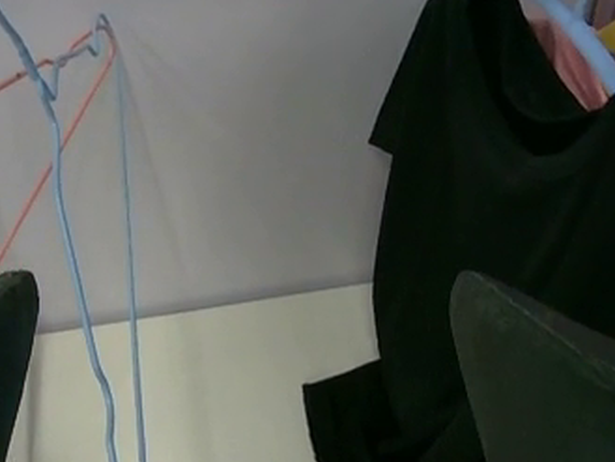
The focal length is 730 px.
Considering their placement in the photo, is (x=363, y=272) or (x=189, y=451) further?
(x=363, y=272)

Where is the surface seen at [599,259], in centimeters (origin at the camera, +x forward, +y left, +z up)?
(37.3, -14.3, -1.3)

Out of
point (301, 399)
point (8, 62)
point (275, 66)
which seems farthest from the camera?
point (301, 399)

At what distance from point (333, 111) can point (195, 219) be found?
0.18 meters

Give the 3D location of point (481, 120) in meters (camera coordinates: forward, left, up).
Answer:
(0.498, -0.116, 0.074)

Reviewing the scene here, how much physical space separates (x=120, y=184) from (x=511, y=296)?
0.61 meters

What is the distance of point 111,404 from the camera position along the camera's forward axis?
0.75 m

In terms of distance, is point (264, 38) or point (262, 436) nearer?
point (264, 38)

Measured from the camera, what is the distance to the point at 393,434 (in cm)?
64.6

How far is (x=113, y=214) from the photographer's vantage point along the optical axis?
719mm

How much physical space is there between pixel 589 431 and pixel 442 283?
0.48 metres

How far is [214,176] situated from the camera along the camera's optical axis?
0.71 m

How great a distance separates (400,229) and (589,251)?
10.70 inches

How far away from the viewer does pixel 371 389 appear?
0.72 meters

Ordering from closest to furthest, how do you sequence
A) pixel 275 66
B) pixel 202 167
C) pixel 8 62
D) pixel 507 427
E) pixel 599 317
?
pixel 507 427, pixel 599 317, pixel 8 62, pixel 275 66, pixel 202 167

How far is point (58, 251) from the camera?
742 millimetres

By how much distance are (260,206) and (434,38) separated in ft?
0.87

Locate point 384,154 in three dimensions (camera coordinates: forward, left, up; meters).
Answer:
(0.727, -0.074, 0.076)

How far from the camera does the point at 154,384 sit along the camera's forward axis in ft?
2.54

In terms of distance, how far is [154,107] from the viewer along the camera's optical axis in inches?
25.07

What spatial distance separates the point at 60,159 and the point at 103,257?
0.454 ft

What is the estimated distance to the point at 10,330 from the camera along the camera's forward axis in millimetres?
130

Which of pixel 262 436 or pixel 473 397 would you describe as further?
pixel 262 436
